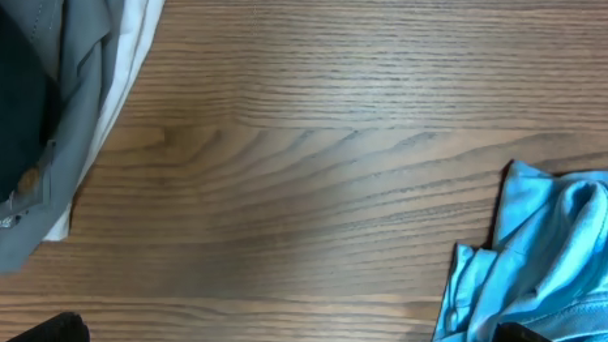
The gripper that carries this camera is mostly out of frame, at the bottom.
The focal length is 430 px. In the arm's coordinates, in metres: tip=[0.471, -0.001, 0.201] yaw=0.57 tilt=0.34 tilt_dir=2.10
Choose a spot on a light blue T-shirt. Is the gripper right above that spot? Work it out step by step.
Light blue T-shirt: at (590, 273)
Where the gripper would land: (285, 200)
Offset right in the picture ≈ 0.186 m
Offset up in the picture ≈ -0.035 m
Picture right, in the arm's axes = (cos(yaw), sin(yaw)) = (cos(0.57), sin(0.57)) = (0.842, 0.540)
Picture up, in the arm's axes = (-sin(yaw), cos(yaw)) = (-0.540, 0.842)
Move = offset right · picture right + offset up · picture up = 0.186 · (0.842, 0.540) + (-0.035) · (-0.540, 0.842) = (0.176, 0.071) m
Goal = tip + move = (0.471, -0.001) + (0.176, 0.071) = (0.647, 0.070) m
Length of the move = √(0.176² + 0.071²) = 0.190 m
Lined up (within 0.02 m)? 0.190 ≥ 0.02, so no
